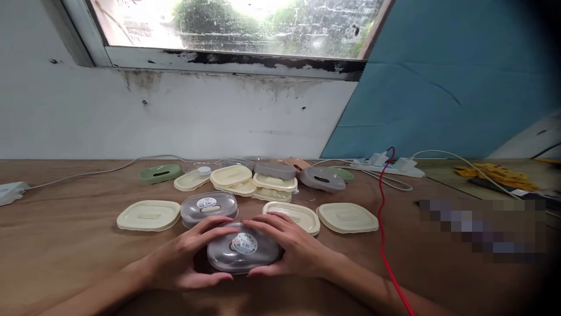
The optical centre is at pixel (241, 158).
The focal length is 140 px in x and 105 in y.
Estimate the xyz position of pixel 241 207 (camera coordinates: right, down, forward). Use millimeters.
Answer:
(-1, 176, 376)

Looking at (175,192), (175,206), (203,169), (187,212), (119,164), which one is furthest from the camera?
(119,164)

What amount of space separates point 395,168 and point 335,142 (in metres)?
0.27

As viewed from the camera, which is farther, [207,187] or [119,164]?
[119,164]

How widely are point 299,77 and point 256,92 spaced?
17.3cm

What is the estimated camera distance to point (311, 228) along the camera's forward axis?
311mm

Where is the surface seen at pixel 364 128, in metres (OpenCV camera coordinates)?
(0.524, -0.172, 0.596)

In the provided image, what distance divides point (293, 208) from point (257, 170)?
0.573 feet

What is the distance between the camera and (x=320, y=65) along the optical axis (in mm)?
469

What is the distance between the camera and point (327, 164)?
0.66m

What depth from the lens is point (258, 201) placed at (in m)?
0.40

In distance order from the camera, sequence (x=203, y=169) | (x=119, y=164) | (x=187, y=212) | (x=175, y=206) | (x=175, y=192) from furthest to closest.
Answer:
1. (x=119, y=164)
2. (x=203, y=169)
3. (x=175, y=192)
4. (x=175, y=206)
5. (x=187, y=212)

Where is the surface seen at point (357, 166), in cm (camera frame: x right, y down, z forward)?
(50.6, 4.5, 60.9)

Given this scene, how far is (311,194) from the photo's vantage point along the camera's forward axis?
1.425 feet

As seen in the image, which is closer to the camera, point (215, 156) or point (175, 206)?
point (175, 206)

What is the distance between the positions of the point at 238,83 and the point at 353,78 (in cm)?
41.5

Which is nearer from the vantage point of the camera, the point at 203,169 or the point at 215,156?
the point at 203,169

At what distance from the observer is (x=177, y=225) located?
0.33m

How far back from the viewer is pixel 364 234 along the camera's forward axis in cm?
32.2

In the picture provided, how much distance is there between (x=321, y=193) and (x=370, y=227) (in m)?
0.14

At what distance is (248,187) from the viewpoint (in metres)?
0.42

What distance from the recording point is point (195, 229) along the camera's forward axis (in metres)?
0.24

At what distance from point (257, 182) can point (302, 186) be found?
16.0 centimetres
